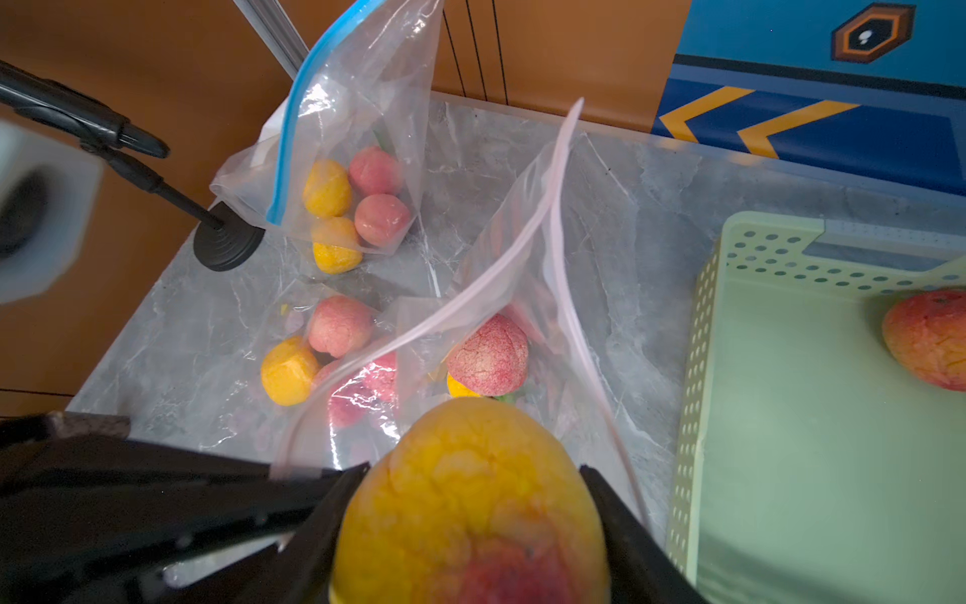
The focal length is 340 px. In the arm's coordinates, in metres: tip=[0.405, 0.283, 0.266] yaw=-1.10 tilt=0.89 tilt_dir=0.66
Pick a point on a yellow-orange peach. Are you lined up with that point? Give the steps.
Yellow-orange peach: pixel (471, 513)
Going straight down, the gripper lands at: (474, 488)
Error right in the picture: about 0.006 m
Error up in the picture: about -0.002 m
Picture right, in the arm's axes = (cos(yaw), sin(yaw)) = (cos(-1.10), sin(-1.10)) = (0.454, -0.891)
Picture up, in the arm's axes = (-sin(yaw), cos(yaw)) = (0.891, 0.454)
Move = error right * picture right + error up * picture up = 0.006 * (0.454, -0.891) + (-0.002) * (0.891, 0.454) = (0.001, -0.006) m
Goal = tip + move = (0.405, 0.283) + (0.001, -0.006) = (0.406, 0.277) m
Distance to move = sqrt(0.001^2 + (-0.006)^2) = 0.006 m
Lined up (within 0.02 m)? 0.006 < 0.02, so yes
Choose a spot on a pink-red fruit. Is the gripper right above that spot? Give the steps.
Pink-red fruit: pixel (489, 356)
Going straight down, the gripper lands at: (474, 488)
Error right in the picture: about -0.020 m, ignoring height (the point only appears right of the landing spot because of the viewpoint)
Error up in the picture: about 0.067 m
Picture right, in the arm's axes = (cos(yaw), sin(yaw)) = (cos(-1.10), sin(-1.10)) = (0.454, -0.891)
Picture up, in the arm's axes = (-sin(yaw), cos(yaw)) = (0.891, 0.454)
Move = error right * picture right + error up * picture up = -0.020 * (0.454, -0.891) + 0.067 * (0.891, 0.454) = (0.051, 0.048) m
Goal = tip + move = (0.405, 0.283) + (0.051, 0.048) = (0.456, 0.331) m
Distance to move = sqrt(0.051^2 + 0.048^2) = 0.070 m
Lined up (within 0.02 m)? 0.070 >= 0.02, so no
